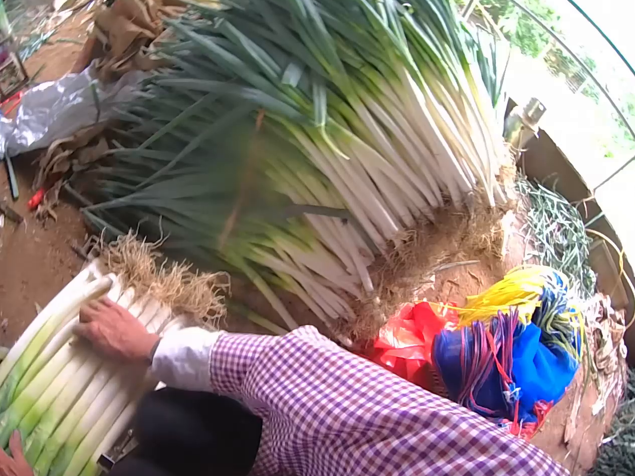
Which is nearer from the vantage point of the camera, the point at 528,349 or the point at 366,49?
the point at 366,49

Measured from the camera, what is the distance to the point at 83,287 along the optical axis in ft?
1.452

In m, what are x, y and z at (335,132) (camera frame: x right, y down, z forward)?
(0.043, -0.234, 0.660)

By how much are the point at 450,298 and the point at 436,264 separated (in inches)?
5.74

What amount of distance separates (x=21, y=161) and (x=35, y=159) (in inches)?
5.05

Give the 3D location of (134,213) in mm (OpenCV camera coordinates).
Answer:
(-582, -82, 863)

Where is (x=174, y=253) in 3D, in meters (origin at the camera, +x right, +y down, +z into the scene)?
(-0.446, 0.048, 0.892)

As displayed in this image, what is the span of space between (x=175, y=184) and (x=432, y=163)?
2.189 ft

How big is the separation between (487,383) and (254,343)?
64.2 centimetres

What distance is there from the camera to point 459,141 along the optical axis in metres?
0.641

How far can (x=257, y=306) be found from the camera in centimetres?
85.1

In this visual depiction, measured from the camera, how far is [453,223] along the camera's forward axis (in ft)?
2.123

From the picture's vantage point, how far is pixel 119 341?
36.5 centimetres

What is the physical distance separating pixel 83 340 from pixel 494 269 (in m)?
1.416

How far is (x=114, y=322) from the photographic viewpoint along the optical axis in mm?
385

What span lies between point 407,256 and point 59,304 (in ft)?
2.363

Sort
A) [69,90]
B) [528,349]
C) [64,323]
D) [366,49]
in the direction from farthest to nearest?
1. [69,90]
2. [528,349]
3. [366,49]
4. [64,323]

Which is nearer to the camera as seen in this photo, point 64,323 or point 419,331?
point 64,323

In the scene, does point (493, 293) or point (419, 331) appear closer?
point (419, 331)

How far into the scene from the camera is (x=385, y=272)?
28.01 inches

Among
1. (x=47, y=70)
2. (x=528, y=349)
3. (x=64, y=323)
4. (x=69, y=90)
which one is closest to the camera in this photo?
(x=64, y=323)

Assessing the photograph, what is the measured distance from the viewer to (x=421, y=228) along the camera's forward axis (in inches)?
25.81

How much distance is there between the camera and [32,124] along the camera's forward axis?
0.868 metres
